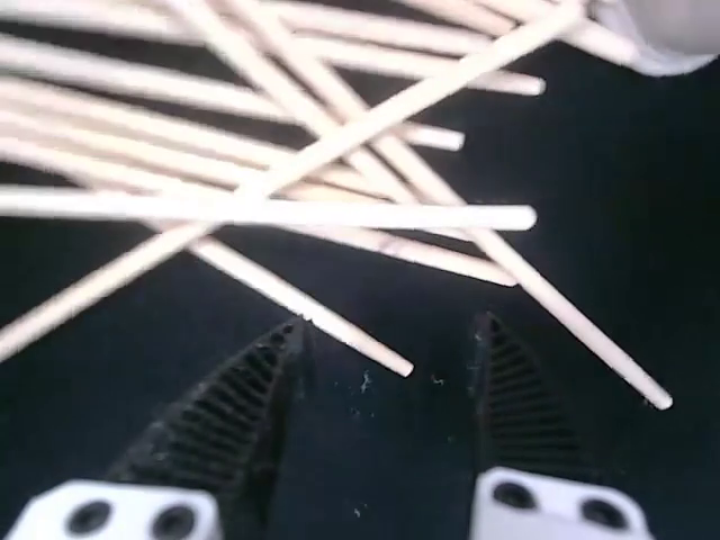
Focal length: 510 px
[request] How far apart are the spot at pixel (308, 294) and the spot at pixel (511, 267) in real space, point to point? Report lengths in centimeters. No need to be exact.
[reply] 6 centimeters
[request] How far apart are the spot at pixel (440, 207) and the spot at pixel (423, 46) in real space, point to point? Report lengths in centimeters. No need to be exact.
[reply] 4 centimeters
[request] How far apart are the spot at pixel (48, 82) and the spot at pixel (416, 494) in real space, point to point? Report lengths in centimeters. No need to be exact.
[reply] 16 centimeters
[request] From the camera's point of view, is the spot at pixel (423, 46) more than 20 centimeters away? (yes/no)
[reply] No
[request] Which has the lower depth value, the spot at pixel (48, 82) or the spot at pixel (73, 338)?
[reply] The spot at pixel (48, 82)
